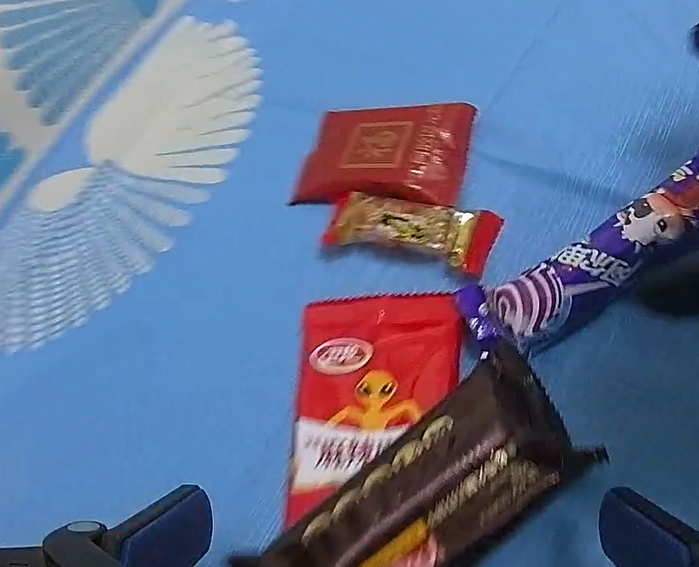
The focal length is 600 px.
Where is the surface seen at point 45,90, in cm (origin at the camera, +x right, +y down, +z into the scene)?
(-20.3, -13.2, 34.6)

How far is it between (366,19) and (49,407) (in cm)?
27.5

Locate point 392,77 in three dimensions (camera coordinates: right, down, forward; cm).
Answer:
(2.0, -10.7, 29.5)

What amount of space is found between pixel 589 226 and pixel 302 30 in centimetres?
23.0

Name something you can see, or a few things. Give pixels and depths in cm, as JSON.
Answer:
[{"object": "square red packet", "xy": [387, 153], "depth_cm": 25.5}, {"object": "dark brown bar", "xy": [426, 503], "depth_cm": 15.8}, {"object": "purple candy bar", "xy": [619, 249], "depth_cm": 17.9}, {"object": "small gold candy", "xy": [413, 228], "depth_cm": 22.9}, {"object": "long red packet", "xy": [374, 407], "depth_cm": 19.8}]

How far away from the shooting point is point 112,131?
0.356 m

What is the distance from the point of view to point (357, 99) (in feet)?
0.966

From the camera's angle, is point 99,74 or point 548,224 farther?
point 99,74

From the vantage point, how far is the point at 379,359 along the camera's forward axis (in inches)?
8.16

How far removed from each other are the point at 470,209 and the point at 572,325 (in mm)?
67

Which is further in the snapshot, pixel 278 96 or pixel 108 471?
pixel 278 96

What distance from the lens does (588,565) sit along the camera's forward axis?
0.150m

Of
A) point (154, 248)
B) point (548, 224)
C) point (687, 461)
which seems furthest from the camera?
point (154, 248)

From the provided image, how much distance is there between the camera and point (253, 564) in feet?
0.540

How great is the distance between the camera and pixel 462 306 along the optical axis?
8.07 inches

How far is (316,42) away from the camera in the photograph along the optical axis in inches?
13.28

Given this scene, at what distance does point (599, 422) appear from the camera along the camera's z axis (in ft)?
0.562
